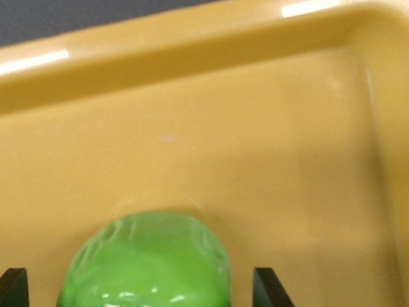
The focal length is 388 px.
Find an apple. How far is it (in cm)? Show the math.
Location: (144, 289)
Endpoints: (59, 297), (230, 297)
Size in the image = 230 - 59 = 171 px
Actual size ~ 6.0 cm
Distance = focal length * actual size / size in the image = 388 * 6.0 / 171 = 13.6 cm
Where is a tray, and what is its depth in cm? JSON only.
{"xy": [136, 55], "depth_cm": 16.4}
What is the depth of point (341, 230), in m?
0.183
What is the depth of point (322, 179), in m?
0.182
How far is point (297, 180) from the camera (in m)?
0.183
